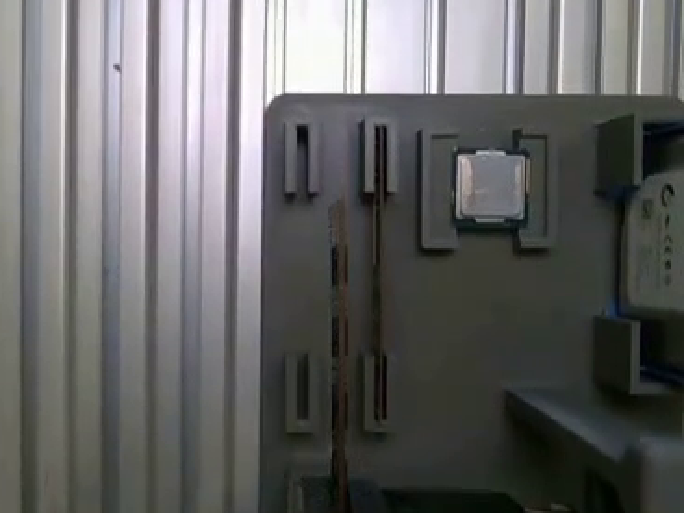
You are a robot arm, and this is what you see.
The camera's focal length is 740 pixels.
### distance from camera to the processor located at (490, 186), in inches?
Approx. 13.4in.

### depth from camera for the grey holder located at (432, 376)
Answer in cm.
Approx. 35.7cm.

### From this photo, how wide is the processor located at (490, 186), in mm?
Approx. 33mm.

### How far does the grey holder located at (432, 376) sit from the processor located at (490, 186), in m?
Approx. 0.095m.

